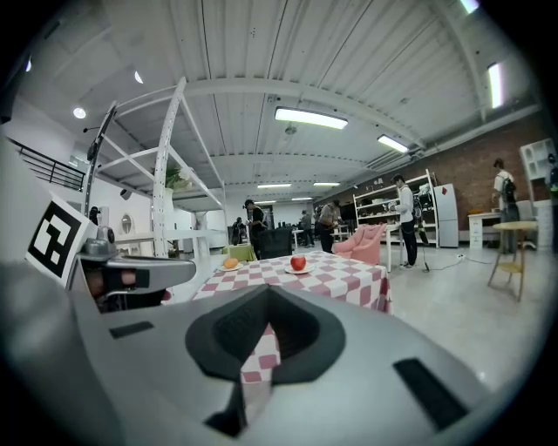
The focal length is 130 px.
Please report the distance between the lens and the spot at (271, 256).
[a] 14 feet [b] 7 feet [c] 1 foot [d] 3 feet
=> b
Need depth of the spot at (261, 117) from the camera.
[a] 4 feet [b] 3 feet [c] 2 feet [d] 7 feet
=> d
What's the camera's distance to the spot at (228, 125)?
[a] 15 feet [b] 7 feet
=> b
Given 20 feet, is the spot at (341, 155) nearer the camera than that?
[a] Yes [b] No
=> a
